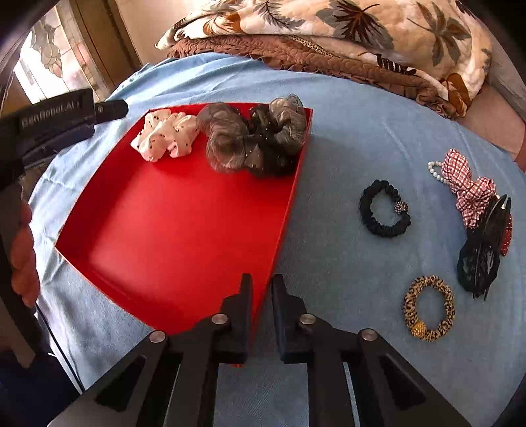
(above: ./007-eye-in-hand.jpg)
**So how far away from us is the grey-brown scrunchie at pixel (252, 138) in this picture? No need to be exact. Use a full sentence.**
The grey-brown scrunchie at pixel (252, 138) is at a depth of 0.15 meters.

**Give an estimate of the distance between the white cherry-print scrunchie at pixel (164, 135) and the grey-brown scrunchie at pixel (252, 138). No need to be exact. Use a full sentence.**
The direct distance between the white cherry-print scrunchie at pixel (164, 135) and the grey-brown scrunchie at pixel (252, 138) works out to 0.10 meters.

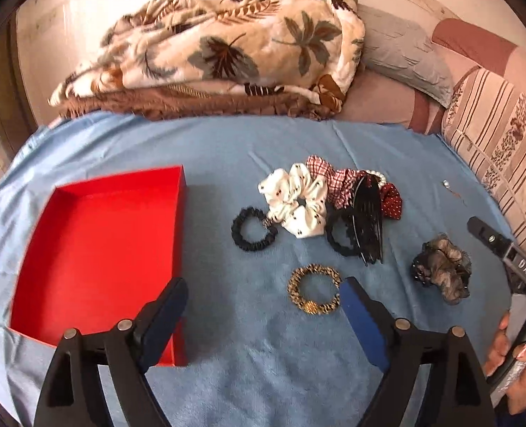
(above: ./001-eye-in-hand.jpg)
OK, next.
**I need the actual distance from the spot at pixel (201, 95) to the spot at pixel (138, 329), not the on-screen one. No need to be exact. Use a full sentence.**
Taking depth into account, the spot at pixel (201, 95) and the spot at pixel (138, 329) are 0.48 meters apart.

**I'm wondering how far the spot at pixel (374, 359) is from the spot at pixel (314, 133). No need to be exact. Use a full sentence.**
The distance of the spot at pixel (314, 133) from the spot at pixel (374, 359) is about 0.42 meters.

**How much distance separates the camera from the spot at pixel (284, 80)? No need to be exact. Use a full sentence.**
Looking through the camera, the spot at pixel (284, 80) is about 0.41 meters away.

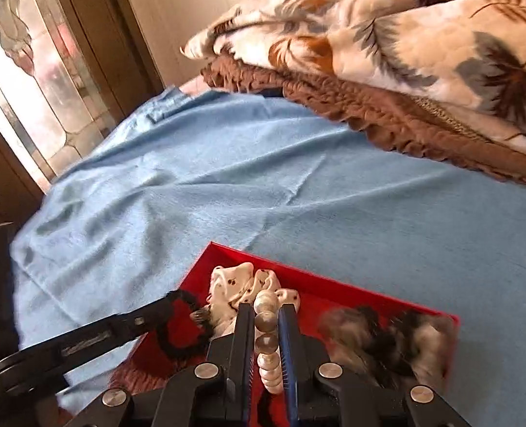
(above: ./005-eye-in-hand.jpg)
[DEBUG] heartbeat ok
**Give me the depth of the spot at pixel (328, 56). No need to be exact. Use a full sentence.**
The distance from the camera to the spot at pixel (328, 56) is 0.36 meters.

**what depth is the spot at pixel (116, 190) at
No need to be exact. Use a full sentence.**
Seen from the camera, the spot at pixel (116, 190) lies at a depth of 0.44 meters.

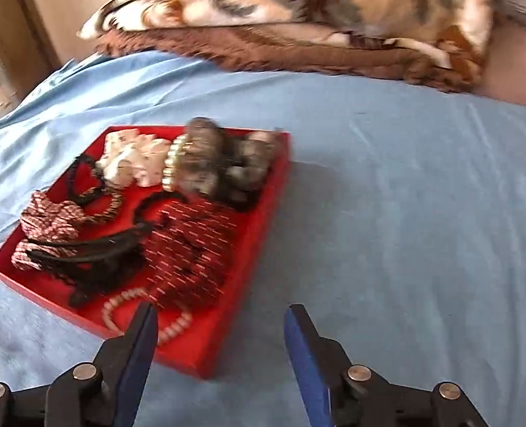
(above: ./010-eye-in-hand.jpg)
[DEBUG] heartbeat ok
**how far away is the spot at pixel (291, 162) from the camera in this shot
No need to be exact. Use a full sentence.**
The depth at the spot at pixel (291, 162) is 0.33 meters.

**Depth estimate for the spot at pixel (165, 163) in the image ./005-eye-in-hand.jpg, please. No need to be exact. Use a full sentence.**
Relative to the camera, the spot at pixel (165, 163) in the image ./005-eye-in-hand.jpg sits at a depth of 0.47 meters.

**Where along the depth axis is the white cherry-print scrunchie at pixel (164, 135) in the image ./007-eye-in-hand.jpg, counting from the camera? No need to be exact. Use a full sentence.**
The depth at the white cherry-print scrunchie at pixel (164, 135) in the image ./007-eye-in-hand.jpg is 0.18 meters.

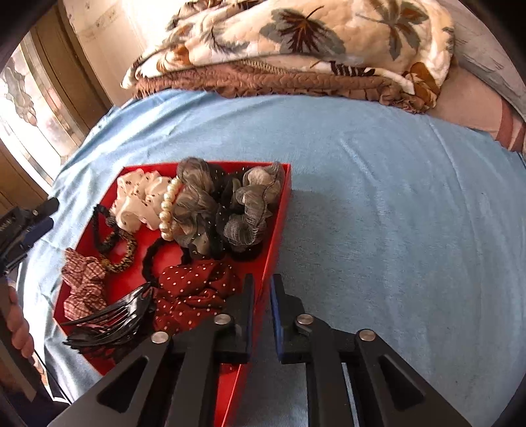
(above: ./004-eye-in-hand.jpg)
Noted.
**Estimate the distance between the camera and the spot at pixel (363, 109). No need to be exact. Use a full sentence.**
The z-distance from the camera to the spot at pixel (363, 109) is 0.28 meters.

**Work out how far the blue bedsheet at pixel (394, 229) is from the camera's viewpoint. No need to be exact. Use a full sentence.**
In this image, the depth of the blue bedsheet at pixel (394, 229) is roughly 0.16 meters.

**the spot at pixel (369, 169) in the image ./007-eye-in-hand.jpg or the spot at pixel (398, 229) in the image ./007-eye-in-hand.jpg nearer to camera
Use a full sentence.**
Looking at the spot at pixel (369, 169) in the image ./007-eye-in-hand.jpg and the spot at pixel (398, 229) in the image ./007-eye-in-hand.jpg, the camera sits closer to the spot at pixel (398, 229) in the image ./007-eye-in-hand.jpg.

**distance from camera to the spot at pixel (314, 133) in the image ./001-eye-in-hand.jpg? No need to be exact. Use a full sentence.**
Relative to the camera, the spot at pixel (314, 133) in the image ./001-eye-in-hand.jpg sits at a depth of 0.42 meters.

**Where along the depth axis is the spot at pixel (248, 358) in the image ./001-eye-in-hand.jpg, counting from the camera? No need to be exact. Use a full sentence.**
In camera coordinates, the spot at pixel (248, 358) in the image ./001-eye-in-hand.jpg has a depth of 0.16 meters.

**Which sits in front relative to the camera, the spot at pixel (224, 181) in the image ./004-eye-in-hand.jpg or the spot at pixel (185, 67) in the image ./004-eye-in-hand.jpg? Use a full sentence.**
In the depth comparison of the spot at pixel (224, 181) in the image ./004-eye-in-hand.jpg and the spot at pixel (185, 67) in the image ./004-eye-in-hand.jpg, the closer one is the spot at pixel (224, 181) in the image ./004-eye-in-hand.jpg.

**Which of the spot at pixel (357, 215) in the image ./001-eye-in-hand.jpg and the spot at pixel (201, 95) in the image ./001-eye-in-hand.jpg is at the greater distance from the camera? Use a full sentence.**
Of the spot at pixel (357, 215) in the image ./001-eye-in-hand.jpg and the spot at pixel (201, 95) in the image ./001-eye-in-hand.jpg, the one with the larger depth is the spot at pixel (201, 95) in the image ./001-eye-in-hand.jpg.

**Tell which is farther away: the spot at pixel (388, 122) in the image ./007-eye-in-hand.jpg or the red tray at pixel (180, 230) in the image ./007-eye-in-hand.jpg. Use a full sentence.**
Comparing the spot at pixel (388, 122) in the image ./007-eye-in-hand.jpg with the red tray at pixel (180, 230) in the image ./007-eye-in-hand.jpg, the object at greater depth is the spot at pixel (388, 122) in the image ./007-eye-in-hand.jpg.

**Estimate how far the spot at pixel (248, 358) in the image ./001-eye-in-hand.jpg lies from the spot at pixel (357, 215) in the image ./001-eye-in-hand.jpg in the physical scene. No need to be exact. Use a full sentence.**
Measured in 3D, the distance from the spot at pixel (357, 215) in the image ./001-eye-in-hand.jpg to the spot at pixel (248, 358) in the image ./001-eye-in-hand.jpg is 0.19 meters.

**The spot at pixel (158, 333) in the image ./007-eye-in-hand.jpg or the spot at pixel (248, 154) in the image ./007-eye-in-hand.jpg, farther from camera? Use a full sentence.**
Ranking the spot at pixel (158, 333) in the image ./007-eye-in-hand.jpg and the spot at pixel (248, 154) in the image ./007-eye-in-hand.jpg by depth, the farther comes out as the spot at pixel (248, 154) in the image ./007-eye-in-hand.jpg.

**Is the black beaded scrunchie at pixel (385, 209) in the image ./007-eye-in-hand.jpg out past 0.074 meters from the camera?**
yes

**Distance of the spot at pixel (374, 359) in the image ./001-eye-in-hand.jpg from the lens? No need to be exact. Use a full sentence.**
The range from the camera to the spot at pixel (374, 359) in the image ./001-eye-in-hand.jpg is 0.06 meters.

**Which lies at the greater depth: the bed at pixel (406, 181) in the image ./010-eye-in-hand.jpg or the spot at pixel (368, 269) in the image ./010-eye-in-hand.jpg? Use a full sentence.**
Of the two, the bed at pixel (406, 181) in the image ./010-eye-in-hand.jpg and the spot at pixel (368, 269) in the image ./010-eye-in-hand.jpg, the farther is the bed at pixel (406, 181) in the image ./010-eye-in-hand.jpg.

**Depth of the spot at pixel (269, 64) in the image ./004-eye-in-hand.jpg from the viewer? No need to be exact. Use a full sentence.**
The spot at pixel (269, 64) in the image ./004-eye-in-hand.jpg sits 0.30 meters from the camera.

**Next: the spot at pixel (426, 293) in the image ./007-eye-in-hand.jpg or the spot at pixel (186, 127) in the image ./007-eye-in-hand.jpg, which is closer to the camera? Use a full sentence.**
Measured from the camera, the closer of the spot at pixel (426, 293) in the image ./007-eye-in-hand.jpg and the spot at pixel (186, 127) in the image ./007-eye-in-hand.jpg is the spot at pixel (426, 293) in the image ./007-eye-in-hand.jpg.

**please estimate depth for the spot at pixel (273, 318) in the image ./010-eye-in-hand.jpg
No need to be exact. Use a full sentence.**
The spot at pixel (273, 318) in the image ./010-eye-in-hand.jpg appears at a camera distance of 0.21 meters.

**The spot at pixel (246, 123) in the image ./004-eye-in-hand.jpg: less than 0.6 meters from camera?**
yes

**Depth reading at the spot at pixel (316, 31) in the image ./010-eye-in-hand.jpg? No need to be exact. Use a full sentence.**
From the lens, the spot at pixel (316, 31) in the image ./010-eye-in-hand.jpg is about 0.45 meters away.

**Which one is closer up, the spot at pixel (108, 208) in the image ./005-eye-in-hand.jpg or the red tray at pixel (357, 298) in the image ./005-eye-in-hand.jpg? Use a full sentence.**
Comparing the spot at pixel (108, 208) in the image ./005-eye-in-hand.jpg and the red tray at pixel (357, 298) in the image ./005-eye-in-hand.jpg, the smaller distance from the camera belongs to the red tray at pixel (357, 298) in the image ./005-eye-in-hand.jpg.

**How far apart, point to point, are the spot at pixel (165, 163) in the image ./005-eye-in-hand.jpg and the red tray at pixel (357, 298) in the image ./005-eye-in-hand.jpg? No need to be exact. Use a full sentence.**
A straight line from the spot at pixel (165, 163) in the image ./005-eye-in-hand.jpg to the red tray at pixel (357, 298) in the image ./005-eye-in-hand.jpg would be 0.37 meters long.

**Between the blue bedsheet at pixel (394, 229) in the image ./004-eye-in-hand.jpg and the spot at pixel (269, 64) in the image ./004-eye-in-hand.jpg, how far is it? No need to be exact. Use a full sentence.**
The straight-line distance between the spot at pixel (269, 64) in the image ./004-eye-in-hand.jpg and the blue bedsheet at pixel (394, 229) in the image ./004-eye-in-hand.jpg is 0.36 meters.

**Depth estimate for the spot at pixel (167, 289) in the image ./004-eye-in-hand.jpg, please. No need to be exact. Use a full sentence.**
The camera is separated from the spot at pixel (167, 289) in the image ./004-eye-in-hand.jpg by 0.13 meters.

